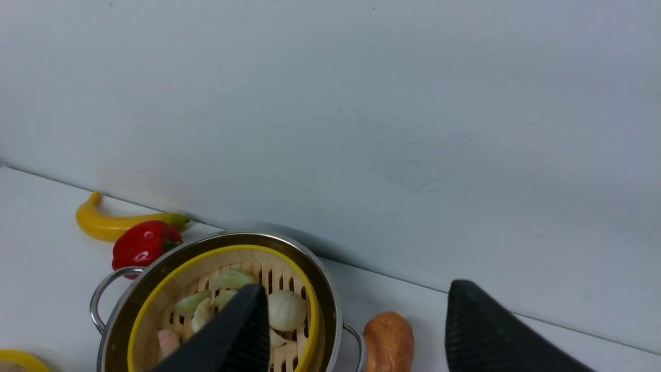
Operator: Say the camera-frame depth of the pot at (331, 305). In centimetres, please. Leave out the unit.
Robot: 55.1
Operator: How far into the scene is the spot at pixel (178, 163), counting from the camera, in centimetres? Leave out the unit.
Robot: 63.7
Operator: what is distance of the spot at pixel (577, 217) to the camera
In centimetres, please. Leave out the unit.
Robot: 44.2
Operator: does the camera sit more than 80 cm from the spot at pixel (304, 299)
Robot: no
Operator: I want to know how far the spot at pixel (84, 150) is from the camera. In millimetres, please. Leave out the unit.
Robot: 708
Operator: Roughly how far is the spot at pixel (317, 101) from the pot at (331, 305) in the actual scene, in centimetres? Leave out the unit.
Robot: 24.2
